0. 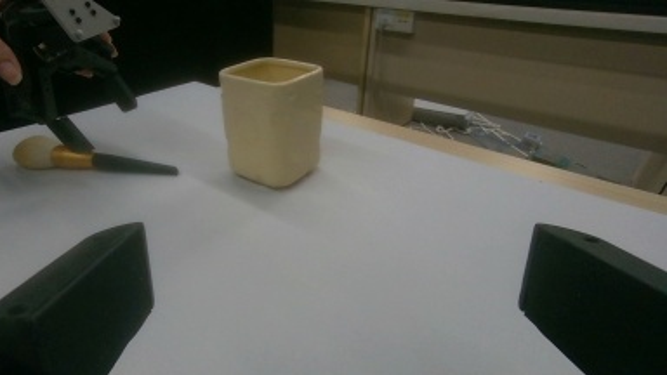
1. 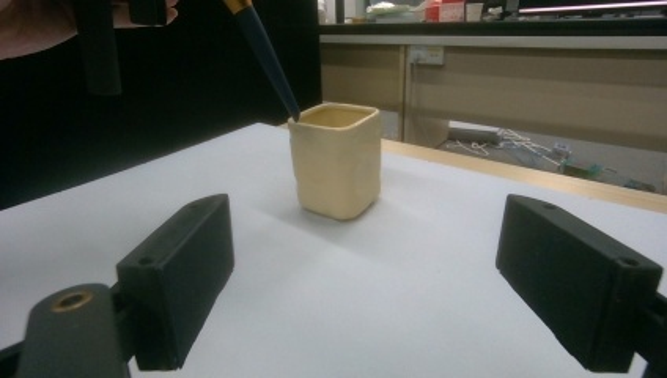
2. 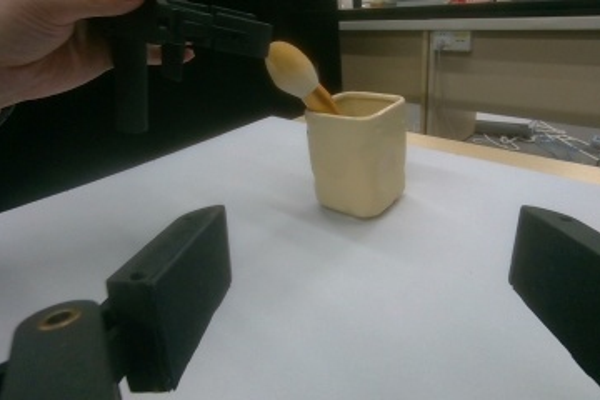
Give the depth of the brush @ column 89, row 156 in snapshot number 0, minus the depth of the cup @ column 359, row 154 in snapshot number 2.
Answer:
77mm.
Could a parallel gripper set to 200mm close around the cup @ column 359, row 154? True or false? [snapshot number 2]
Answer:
True.
